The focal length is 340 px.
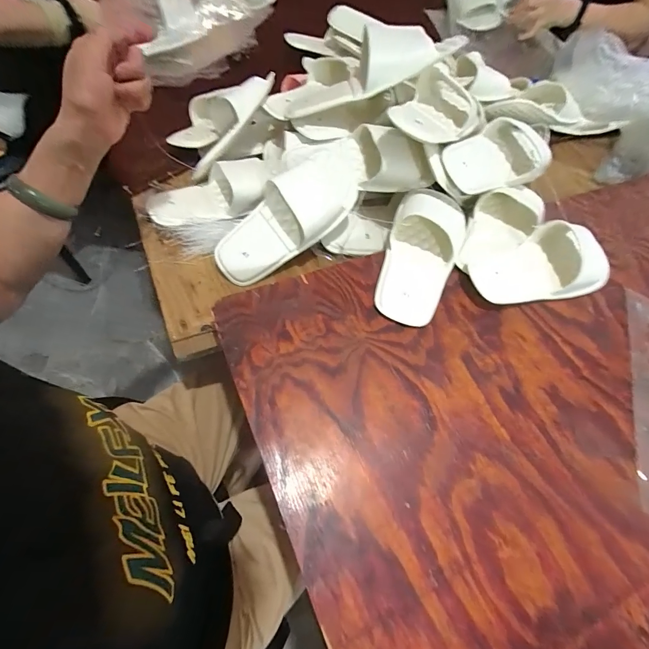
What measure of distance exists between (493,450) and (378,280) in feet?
0.78

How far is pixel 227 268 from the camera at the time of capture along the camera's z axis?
0.49m

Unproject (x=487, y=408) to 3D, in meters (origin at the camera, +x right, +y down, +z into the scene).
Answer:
(0.183, 0.095, 0.394)

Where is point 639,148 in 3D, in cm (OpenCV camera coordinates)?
(60.3, -33.8, 68.8)

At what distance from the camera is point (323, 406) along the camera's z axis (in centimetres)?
37.1

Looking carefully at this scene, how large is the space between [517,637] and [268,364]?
33.0 cm

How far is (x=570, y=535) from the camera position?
0.34 m

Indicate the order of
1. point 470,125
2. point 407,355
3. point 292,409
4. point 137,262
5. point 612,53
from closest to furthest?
1. point 292,409
2. point 407,355
3. point 470,125
4. point 612,53
5. point 137,262

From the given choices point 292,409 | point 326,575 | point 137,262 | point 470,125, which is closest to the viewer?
point 326,575

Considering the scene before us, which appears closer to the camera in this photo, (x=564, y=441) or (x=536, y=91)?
(x=564, y=441)

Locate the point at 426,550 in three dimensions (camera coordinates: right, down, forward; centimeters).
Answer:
(9.3, 20.8, 31.7)

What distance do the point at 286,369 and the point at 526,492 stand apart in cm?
27.9

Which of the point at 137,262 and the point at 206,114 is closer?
the point at 206,114

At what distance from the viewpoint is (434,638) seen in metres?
0.29

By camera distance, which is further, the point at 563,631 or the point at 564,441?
the point at 564,441

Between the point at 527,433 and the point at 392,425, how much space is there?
153mm

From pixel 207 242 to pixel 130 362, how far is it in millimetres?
736

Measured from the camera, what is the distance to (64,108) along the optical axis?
1.083ft

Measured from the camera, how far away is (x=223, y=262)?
1.602 ft

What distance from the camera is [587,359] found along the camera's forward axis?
1.466 feet

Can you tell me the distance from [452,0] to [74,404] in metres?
1.55

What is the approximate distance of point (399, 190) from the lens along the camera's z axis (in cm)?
53.1

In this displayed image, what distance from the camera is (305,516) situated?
321mm
